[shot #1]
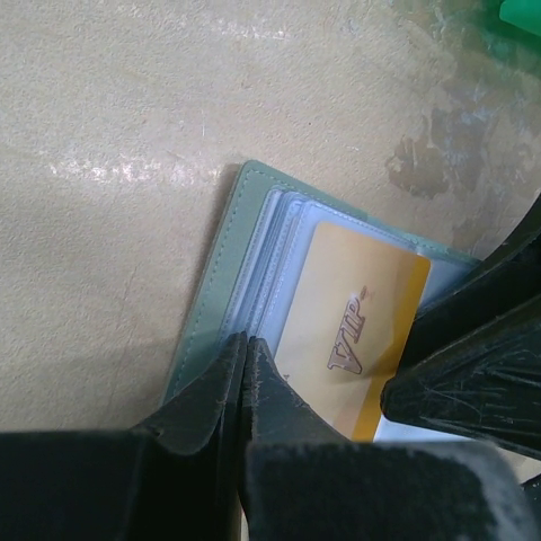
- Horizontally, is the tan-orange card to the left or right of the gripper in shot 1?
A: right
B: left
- A
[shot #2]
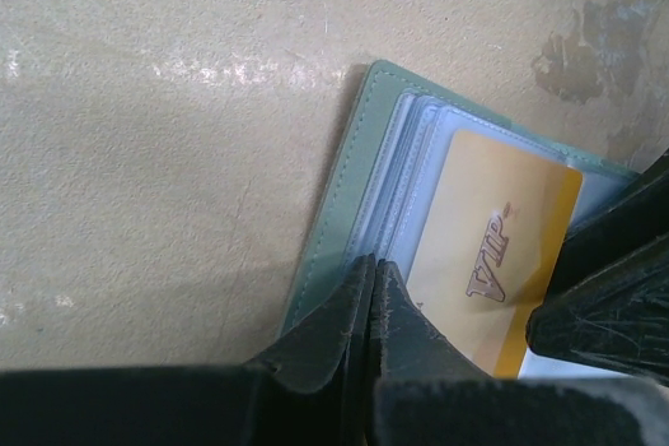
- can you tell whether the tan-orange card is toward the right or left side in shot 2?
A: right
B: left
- A
